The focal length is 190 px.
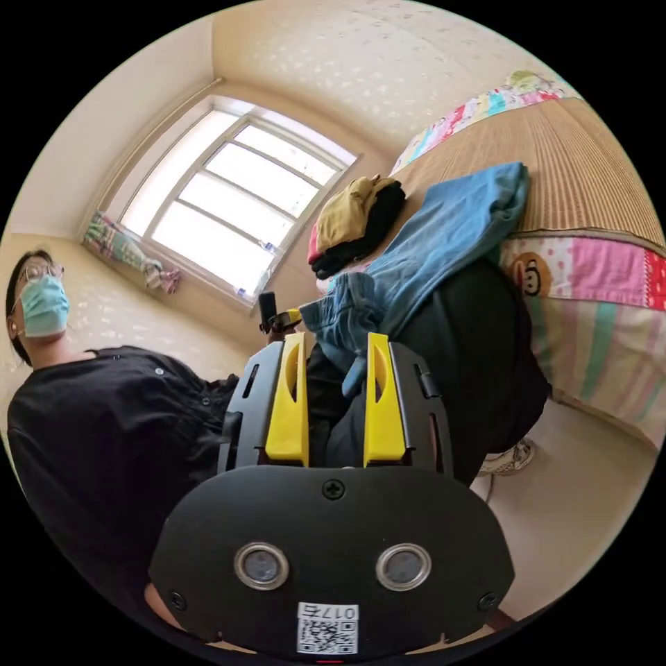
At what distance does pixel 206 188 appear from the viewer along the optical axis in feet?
4.438

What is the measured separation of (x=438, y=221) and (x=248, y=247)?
179.1cm

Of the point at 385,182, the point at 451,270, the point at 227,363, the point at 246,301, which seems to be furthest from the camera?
the point at 246,301

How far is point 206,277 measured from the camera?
154.1 cm

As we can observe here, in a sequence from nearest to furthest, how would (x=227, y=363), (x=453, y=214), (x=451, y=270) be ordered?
(x=451, y=270)
(x=453, y=214)
(x=227, y=363)

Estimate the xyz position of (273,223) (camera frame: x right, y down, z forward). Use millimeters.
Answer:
(-597, -1132, 1646)

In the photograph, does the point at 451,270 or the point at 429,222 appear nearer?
the point at 451,270

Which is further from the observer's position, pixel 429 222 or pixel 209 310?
pixel 209 310

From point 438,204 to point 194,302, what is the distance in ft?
6.005

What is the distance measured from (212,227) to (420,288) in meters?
2.075

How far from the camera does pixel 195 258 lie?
1500 millimetres

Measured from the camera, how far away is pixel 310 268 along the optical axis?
166.3 cm

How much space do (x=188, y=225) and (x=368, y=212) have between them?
1921mm

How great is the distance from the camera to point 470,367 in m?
0.161

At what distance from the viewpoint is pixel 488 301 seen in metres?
0.170

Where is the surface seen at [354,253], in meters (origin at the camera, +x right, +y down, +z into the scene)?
(0.072, -0.317, 0.670)

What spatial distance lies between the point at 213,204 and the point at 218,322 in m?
1.196

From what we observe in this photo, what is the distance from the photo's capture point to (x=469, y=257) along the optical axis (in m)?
0.192

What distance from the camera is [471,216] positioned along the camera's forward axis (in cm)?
23.0

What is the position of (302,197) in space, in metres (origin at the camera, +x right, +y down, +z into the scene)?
(-0.337, -1.458, 1.665)

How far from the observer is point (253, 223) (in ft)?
5.215

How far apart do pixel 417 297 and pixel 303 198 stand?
81.16 inches

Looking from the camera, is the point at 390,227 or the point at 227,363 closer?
the point at 390,227
